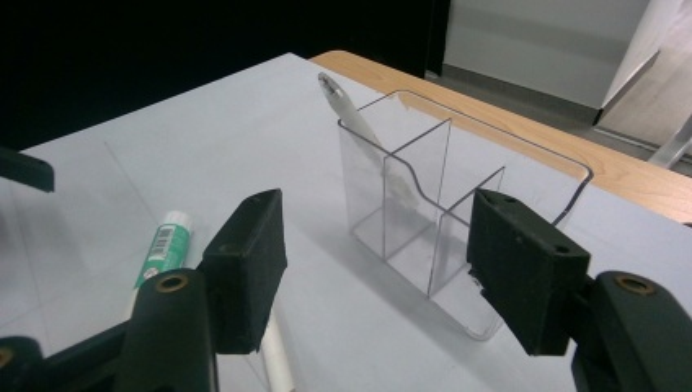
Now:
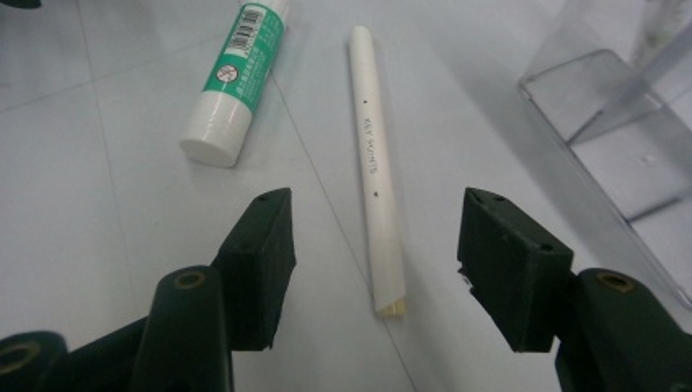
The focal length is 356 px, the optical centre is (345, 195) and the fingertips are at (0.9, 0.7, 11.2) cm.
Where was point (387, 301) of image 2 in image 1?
out of view
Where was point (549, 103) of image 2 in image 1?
[368, 238]
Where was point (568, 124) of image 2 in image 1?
[382, 248]
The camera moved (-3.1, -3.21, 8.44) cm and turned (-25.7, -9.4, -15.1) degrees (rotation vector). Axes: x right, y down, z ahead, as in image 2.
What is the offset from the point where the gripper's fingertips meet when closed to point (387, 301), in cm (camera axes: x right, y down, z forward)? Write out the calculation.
Match in image 1: out of view, so can't triangulate
Estimated depth ≈ 13.3 cm
Right of the camera = (x - centre x) · depth / focal length = (387 - 345) · 13.3 / 356 = 1.6 cm
Down from the camera = (y - centre y) · depth / focal length = (301 - 195) · 13.3 / 356 = 4.0 cm
Offset = (right, down, depth) - fingertips = (1.6, 4.0, 13.3) - (0.9, 0.7, 11.2) = (0.7, 3.3, 2.1) cm
Would closing now pinch that exact spot? no
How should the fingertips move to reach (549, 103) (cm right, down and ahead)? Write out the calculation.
Match in image 1: (368, 238)
Lens distortion: small
Without the rotation = (368, 238) rotated by (25.7, 9.4, 15.1) degrees = (440, 88)
Parallax in x = 440 - 549 = -109 px
Pixels from centre = 440 - 345 = 95 px
Depth = (focal length · move right - pixels from centre · move ahead) / parallax = (356 · (-3.1) - 95 · 8.44) / (-109) = (-1103.6 - 801.8) / (-109) = -1905.4 / (-109) = 17.5 cm
Right of the camera = (x - centre x) · depth / focal length = (549 - 345) · 17.5 / 356 = 10.0 cm
Down from the camera = (y - centre y) · depth / focal length = (103 - 195) · 17.5 / 356 = -4.5 cm
Offset = (right, down, depth) - fingertips = (10.0, -4.5, 17.5) - (0.9, 0.7, 11.2) = (9.1, -5.2, 6.3) cm
Would closing now pinch that exact spot? no
